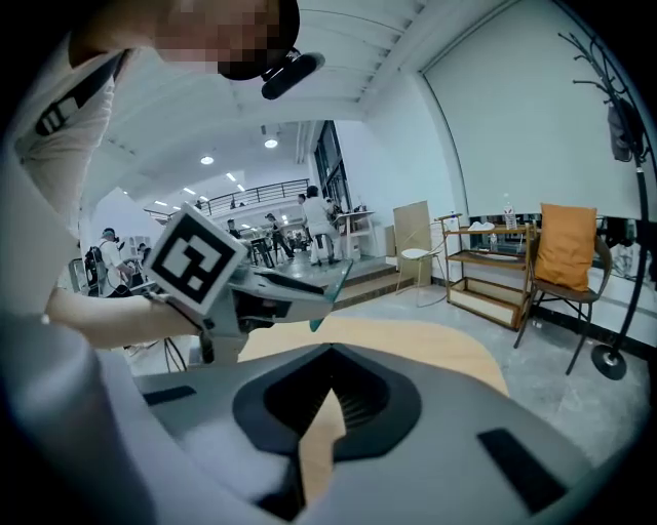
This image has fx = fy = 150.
How far away from the viewer does point (428, 268) sit? Give it in meters. Round it. Digits only.
Answer: 1.7
Please tell me the depth of the table seen at (410, 345) as seen from the camera. Give it in meters. Round it. Digits only. If it isn't there, say absent.
Answer: 0.4
Say whether point (229, 140) is located less than 2 m from the camera that shot this. Answer yes or no.
Answer: no
